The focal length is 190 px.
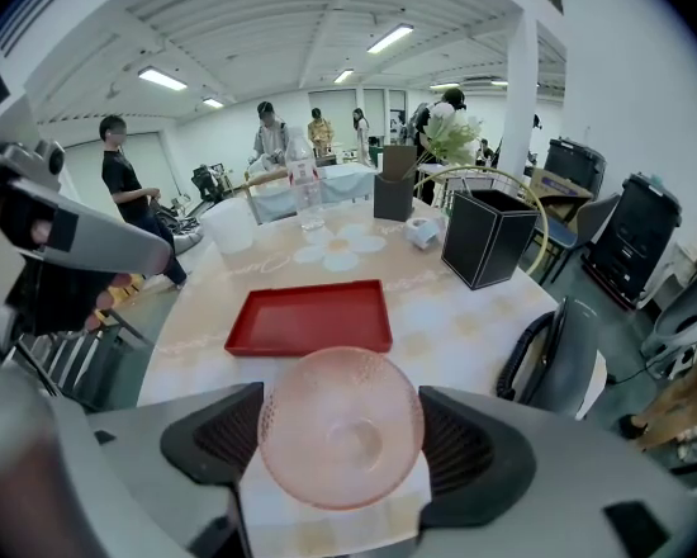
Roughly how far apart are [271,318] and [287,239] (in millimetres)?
232

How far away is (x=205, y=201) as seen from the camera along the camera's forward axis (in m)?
3.35

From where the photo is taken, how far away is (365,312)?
0.23m

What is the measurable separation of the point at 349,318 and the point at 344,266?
0.364 feet

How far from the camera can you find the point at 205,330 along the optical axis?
236 millimetres

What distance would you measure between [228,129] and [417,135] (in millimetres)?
4306

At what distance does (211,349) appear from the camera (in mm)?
211

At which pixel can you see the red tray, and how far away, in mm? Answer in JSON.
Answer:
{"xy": [311, 317], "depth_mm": 236}

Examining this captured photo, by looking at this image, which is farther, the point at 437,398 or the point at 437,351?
the point at 437,351

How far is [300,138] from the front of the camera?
13.05 inches

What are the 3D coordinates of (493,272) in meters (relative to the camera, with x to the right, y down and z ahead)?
(0.200, -0.012, 0.229)

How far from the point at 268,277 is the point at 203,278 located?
0.538 ft

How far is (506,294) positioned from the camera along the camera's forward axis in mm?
230

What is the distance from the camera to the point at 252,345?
212 millimetres

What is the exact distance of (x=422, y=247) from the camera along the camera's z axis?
12.50 inches

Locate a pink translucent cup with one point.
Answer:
(340, 426)

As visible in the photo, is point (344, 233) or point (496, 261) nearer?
point (496, 261)

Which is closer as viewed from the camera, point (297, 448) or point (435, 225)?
point (297, 448)

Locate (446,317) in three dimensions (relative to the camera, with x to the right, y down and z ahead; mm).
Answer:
(121, 47, 218)
